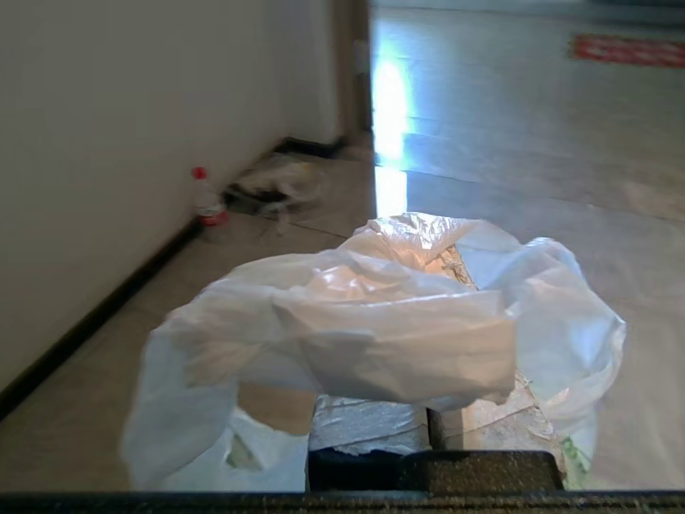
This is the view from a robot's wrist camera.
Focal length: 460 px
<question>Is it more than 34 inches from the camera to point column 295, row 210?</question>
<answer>Yes</answer>
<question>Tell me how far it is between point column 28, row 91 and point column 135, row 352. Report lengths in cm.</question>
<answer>55</answer>
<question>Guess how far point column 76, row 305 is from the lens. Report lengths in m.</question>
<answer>1.04</answer>
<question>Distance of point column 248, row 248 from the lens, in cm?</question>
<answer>125</answer>
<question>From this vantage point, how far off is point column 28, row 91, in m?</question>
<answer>0.84</answer>
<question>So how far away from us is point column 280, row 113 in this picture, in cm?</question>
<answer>157</answer>
